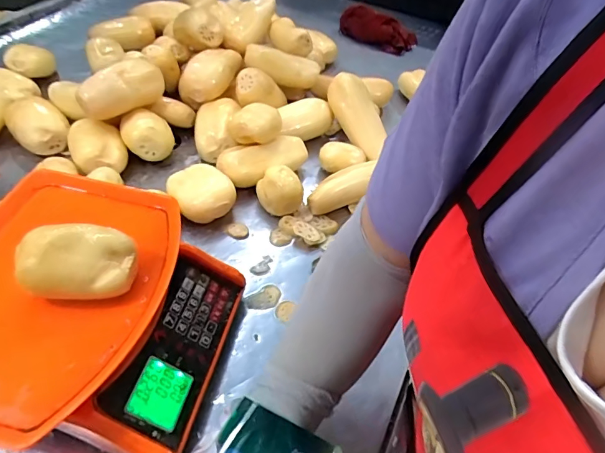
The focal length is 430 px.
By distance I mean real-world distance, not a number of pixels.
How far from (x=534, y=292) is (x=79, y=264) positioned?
0.381 metres

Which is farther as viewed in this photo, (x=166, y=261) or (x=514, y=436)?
(x=166, y=261)

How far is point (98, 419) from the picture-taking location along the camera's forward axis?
38.8 centimetres

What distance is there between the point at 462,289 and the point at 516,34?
0.436 feet

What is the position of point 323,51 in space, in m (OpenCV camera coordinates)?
(0.047, -0.401, 0.992)

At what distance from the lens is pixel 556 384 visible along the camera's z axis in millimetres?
194

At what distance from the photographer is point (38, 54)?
0.877 m

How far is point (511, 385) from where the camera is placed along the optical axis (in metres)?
0.209

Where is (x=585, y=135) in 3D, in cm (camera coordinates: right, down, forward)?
(12.8, -4.1, 19.5)

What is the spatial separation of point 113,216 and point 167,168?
241 mm

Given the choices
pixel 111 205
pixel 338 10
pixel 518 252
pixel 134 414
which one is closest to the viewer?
pixel 518 252

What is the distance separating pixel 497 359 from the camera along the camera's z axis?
0.217 m

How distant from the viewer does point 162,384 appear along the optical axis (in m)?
0.449

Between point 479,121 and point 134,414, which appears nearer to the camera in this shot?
point 479,121

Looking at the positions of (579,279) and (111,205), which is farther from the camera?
(111,205)

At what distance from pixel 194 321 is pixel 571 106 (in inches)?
16.61

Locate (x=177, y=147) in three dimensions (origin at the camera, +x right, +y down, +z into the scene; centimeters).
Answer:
(-22.0, -13.9, 76.8)

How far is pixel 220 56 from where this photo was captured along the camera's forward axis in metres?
0.781

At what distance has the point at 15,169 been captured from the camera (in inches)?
29.11

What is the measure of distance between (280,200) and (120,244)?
276 millimetres

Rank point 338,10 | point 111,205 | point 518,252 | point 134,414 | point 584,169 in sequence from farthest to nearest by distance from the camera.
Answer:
point 338,10, point 111,205, point 134,414, point 518,252, point 584,169

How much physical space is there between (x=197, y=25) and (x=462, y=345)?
782 mm

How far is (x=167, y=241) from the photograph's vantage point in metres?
0.488
